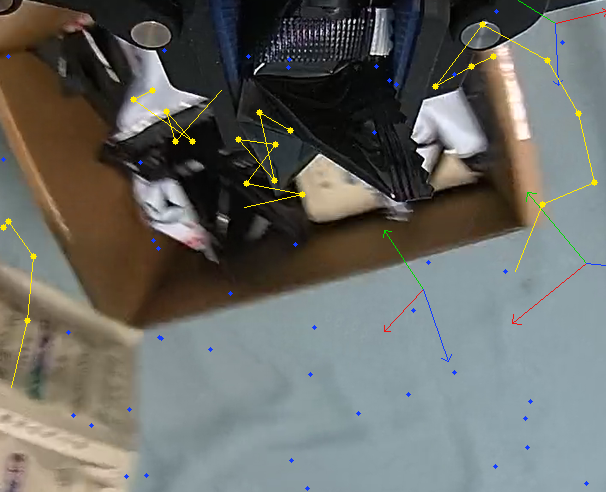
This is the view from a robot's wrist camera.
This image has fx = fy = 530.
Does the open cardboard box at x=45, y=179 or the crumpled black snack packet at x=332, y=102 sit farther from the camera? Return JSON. {"value": "open cardboard box"}
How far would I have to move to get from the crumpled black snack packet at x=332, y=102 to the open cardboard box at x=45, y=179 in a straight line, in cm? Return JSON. {"value_cm": 12.0}
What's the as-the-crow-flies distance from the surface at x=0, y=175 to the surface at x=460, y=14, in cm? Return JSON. {"value_cm": 25.9}
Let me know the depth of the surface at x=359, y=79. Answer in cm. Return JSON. {"value_cm": 10.7}
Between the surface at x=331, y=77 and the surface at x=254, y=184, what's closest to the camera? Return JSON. {"value": "surface at x=331, y=77"}
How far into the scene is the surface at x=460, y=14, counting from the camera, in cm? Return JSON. {"value_cm": 7.5}
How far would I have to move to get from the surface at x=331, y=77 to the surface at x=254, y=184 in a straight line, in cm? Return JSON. {"value_cm": 9.4}
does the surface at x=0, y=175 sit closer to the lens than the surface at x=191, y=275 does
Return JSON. {"value": false}
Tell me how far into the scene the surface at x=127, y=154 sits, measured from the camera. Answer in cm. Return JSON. {"value_cm": 19.0}
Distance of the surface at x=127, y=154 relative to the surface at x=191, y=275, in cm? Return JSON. {"value_cm": 5.5}
